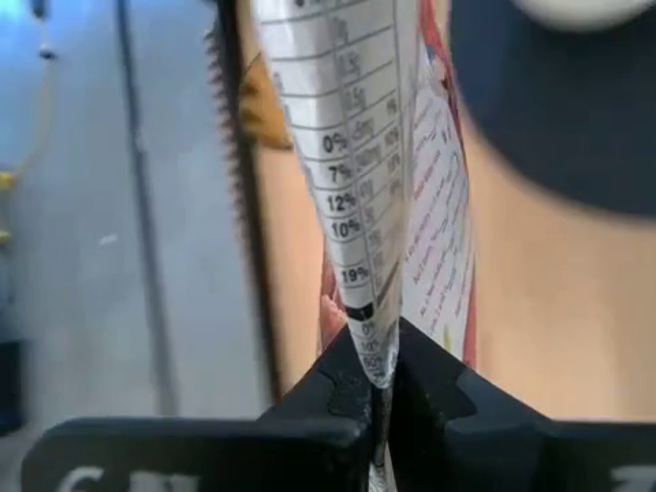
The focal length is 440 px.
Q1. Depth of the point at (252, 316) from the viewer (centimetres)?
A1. About 53.5cm

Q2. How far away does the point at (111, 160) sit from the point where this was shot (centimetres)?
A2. About 206.2cm

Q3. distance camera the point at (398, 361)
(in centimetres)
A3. About 8.0cm

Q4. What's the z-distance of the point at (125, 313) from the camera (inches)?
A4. About 78.0in

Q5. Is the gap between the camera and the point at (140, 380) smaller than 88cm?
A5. No

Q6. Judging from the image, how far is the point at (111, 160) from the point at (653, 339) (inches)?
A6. About 86.1in

